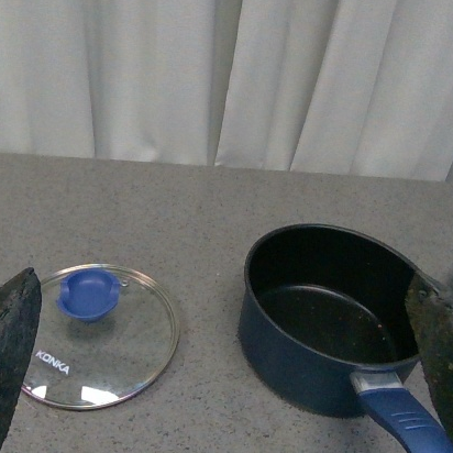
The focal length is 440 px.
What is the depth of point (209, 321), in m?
0.450
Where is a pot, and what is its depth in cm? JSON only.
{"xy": [326, 332], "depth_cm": 43.8}
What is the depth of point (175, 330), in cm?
43.1
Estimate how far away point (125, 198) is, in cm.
63.0
